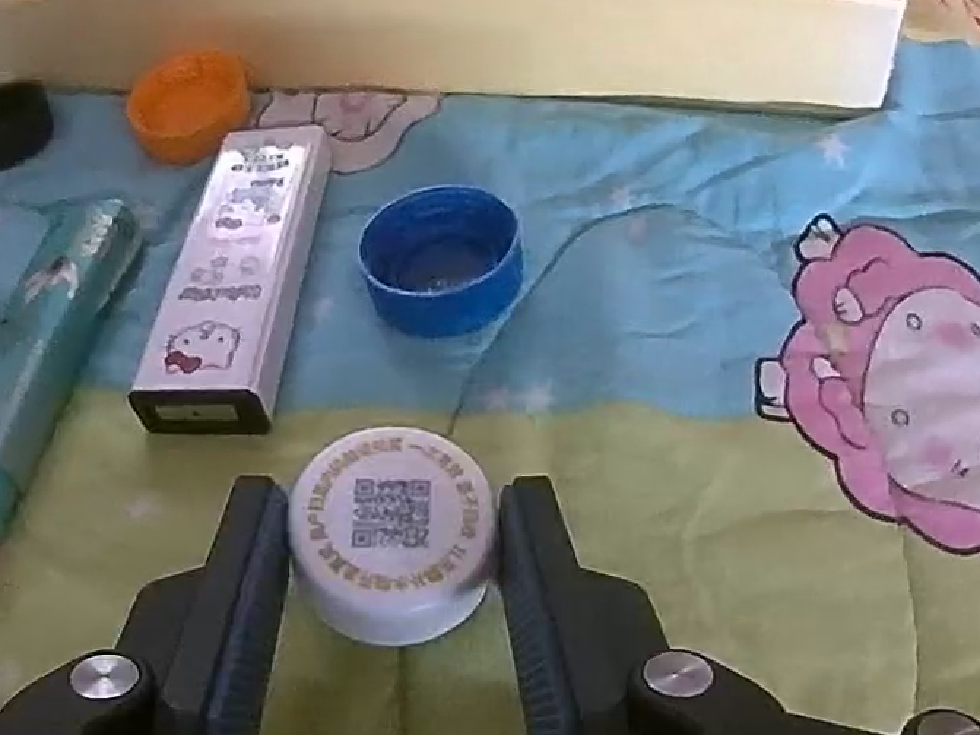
### Ranked by vertical place in the image, with rank 1 nearest the top edge, which of the white cap at (396,519) or the blue cap at (444,249) has the higher-numbered rank?
the white cap

### Scanning upward from the bottom edge of the image, which of the orange cap at (193,97) or the blue cap at (444,249) do you hit last?
the orange cap

### If the gripper were directly over the white cap at (396,519) but should be over the orange cap at (193,97), which way should it shift to correct the error, left or right?
left

### If you stood facing the lens, would the orange cap at (193,97) be on your right compared to the white cap at (396,519)?
yes

